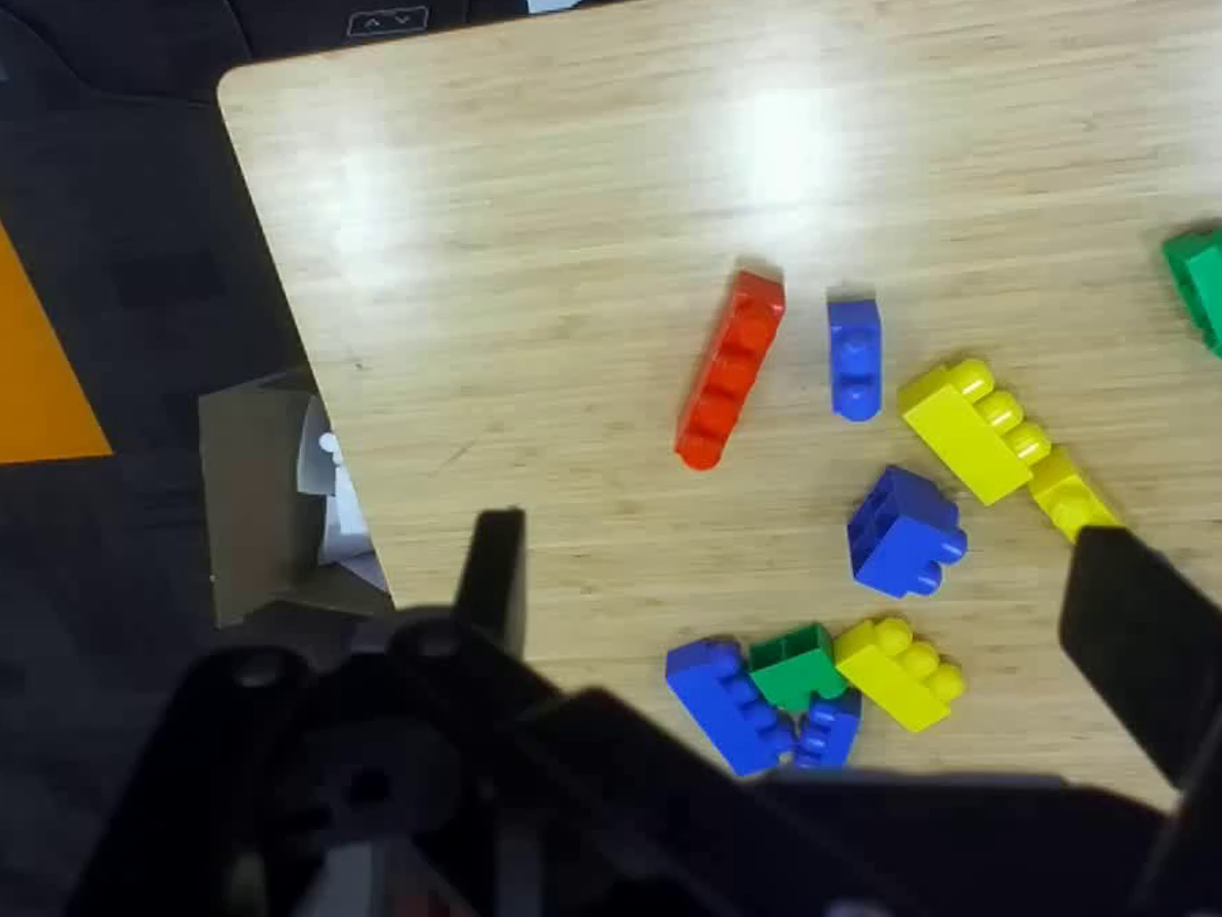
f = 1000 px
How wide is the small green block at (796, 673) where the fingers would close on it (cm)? Roughly 6.4 cm.
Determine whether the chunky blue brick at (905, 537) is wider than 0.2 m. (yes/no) No.
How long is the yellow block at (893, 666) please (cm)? Roughly 10.5 cm.
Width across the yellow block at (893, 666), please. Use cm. Roughly 6.4 cm.
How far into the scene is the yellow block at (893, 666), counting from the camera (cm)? Roughly 78.7 cm.
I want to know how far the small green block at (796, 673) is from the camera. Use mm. Roughly 803 mm.
